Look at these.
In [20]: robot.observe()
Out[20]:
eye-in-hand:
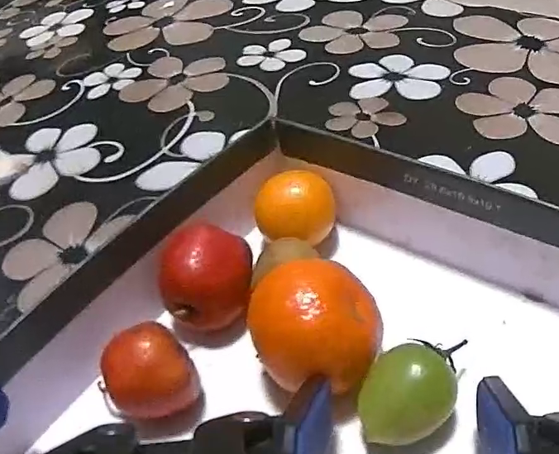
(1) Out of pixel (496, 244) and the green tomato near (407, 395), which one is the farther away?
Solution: Pixel (496, 244) is further.
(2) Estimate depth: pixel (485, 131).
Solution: Looks like 0.291 m.
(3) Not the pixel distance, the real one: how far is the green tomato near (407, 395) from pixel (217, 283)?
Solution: Looks like 0.074 m.
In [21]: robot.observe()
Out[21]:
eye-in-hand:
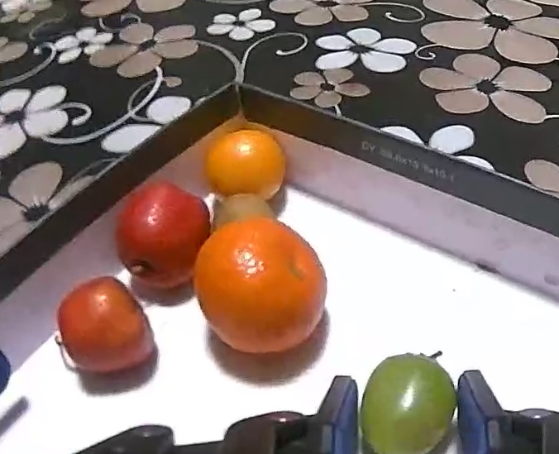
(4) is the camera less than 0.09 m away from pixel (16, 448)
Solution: no
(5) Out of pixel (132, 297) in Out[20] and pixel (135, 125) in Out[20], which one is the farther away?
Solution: Pixel (135, 125) in Out[20] is more distant.
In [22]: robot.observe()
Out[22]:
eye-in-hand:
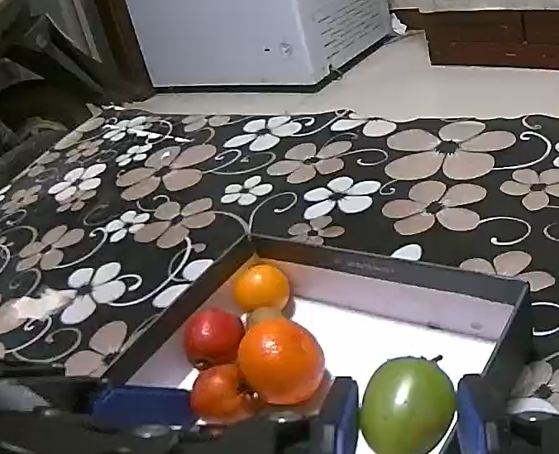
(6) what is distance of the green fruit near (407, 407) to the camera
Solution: It's 0.135 m away.
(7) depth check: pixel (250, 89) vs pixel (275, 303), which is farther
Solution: Farther: pixel (250, 89)
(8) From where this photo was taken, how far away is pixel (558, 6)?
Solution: Close to 1.503 m.
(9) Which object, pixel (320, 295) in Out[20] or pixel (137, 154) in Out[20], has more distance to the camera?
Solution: Pixel (137, 154) in Out[20] is the more distant one.
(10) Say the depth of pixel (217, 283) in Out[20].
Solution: It's about 0.202 m away.
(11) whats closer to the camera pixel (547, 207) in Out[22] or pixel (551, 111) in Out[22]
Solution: Pixel (547, 207) in Out[22] is the nearer one.
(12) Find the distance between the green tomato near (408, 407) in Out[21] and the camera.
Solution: Its depth is about 0.136 m.
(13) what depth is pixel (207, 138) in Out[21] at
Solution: It's roughly 0.244 m from the lens.
